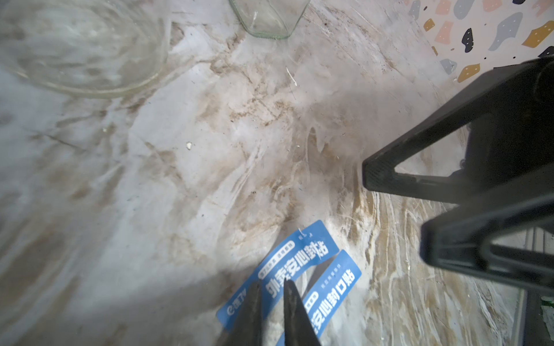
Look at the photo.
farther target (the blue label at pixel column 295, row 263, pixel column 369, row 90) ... pixel column 369, row 90
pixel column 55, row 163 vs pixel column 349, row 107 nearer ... pixel column 55, row 163
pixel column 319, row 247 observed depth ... 4.7 inches
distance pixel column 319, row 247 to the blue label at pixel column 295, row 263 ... 0.8 inches
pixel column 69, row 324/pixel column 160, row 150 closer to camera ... pixel column 69, row 324
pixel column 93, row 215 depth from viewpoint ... 3.1 inches
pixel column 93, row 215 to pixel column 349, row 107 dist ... 8.2 inches
